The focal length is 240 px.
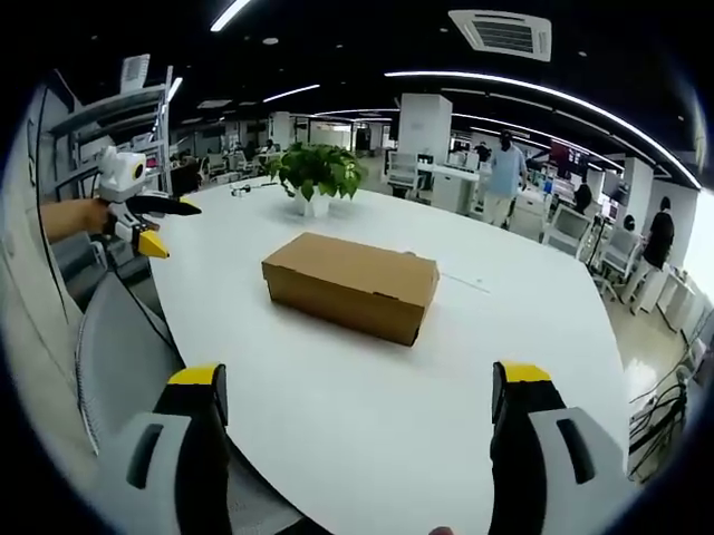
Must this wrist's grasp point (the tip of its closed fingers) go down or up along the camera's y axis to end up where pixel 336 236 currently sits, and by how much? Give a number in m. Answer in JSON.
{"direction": "up", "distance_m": 0.142}

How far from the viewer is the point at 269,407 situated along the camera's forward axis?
256 mm

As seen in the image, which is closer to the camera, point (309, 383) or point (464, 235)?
point (309, 383)

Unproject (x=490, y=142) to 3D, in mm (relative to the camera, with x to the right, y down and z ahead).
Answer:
(3591, -3309, 5032)

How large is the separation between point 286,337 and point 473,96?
6163 mm

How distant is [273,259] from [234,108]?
7214mm

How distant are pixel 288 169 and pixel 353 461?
85.0cm

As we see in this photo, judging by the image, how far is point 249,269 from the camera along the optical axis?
0.555 meters

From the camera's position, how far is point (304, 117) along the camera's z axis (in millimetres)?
5457

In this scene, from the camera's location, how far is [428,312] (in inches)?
17.63

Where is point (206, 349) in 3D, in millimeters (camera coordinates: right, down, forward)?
(-258, 147, 322)

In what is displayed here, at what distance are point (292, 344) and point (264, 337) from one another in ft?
0.178

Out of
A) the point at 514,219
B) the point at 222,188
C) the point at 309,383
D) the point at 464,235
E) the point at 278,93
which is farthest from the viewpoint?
the point at 278,93

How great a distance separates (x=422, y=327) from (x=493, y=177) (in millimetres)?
2634

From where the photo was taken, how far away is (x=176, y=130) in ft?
14.037

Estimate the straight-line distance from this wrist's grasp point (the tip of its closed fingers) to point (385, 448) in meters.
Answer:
0.194

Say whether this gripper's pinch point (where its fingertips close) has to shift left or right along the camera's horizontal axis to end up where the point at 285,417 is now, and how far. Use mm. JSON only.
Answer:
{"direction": "left", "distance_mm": 106}

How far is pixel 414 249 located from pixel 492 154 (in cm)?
240.8

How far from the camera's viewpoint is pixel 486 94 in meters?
3.391

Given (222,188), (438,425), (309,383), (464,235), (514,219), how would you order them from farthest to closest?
(514,219) → (222,188) → (464,235) → (309,383) → (438,425)

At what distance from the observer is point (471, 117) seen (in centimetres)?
487.2

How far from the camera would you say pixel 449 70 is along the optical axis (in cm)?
273.1

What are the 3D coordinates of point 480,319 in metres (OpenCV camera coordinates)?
(0.253, 0.115, 0.431)

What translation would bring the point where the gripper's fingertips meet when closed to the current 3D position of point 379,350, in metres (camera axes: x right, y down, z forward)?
(0.024, 0.086, 0.235)

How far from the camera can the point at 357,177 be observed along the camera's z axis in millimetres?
892

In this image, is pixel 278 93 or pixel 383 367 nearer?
pixel 383 367

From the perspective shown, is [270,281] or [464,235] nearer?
[270,281]
